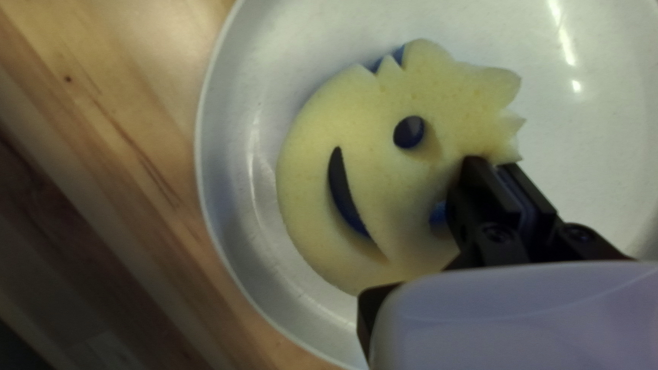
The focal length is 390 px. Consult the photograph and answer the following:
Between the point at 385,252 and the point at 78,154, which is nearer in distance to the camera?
the point at 385,252

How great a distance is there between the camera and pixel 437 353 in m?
0.065

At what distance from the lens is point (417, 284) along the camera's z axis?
0.078 meters

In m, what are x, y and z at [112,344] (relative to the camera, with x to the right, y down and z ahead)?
(-0.128, 0.095, 0.232)

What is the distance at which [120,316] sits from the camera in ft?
0.737

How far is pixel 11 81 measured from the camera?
175 millimetres

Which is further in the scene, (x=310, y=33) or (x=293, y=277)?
(x=293, y=277)

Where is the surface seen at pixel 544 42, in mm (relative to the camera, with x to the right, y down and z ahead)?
(96, -64, 175)

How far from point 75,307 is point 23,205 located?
6.5 cm

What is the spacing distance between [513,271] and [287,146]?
100mm

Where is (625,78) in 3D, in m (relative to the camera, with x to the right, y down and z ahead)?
(0.138, -0.049, 0.183)

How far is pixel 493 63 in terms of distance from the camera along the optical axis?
0.178 m

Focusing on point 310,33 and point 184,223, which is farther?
point 184,223

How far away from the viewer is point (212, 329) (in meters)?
0.231

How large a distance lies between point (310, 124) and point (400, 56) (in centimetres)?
4.5

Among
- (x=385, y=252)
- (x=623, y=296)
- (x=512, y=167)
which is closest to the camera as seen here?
(x=623, y=296)

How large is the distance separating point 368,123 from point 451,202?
0.043 metres

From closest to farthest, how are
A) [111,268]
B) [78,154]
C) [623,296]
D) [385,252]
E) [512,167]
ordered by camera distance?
[623,296] < [512,167] < [385,252] < [78,154] < [111,268]

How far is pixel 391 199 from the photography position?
15.6 cm

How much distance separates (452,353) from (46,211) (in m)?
0.212

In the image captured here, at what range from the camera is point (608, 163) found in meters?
0.199

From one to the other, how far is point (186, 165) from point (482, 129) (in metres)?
0.136

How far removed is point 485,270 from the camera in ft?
0.265
